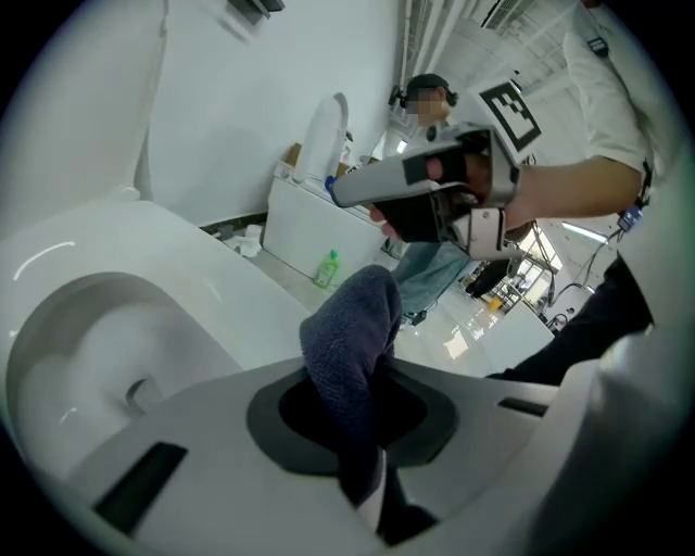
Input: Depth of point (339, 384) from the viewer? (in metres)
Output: About 0.069 metres.
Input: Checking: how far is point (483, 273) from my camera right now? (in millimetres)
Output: About 2897 millimetres.
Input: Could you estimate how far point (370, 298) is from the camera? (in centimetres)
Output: About 9.6 centimetres.
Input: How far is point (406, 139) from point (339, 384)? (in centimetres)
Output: About 593.2 centimetres.
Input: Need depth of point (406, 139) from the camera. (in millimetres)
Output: About 3923 millimetres.
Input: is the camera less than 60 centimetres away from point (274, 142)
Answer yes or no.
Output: No.
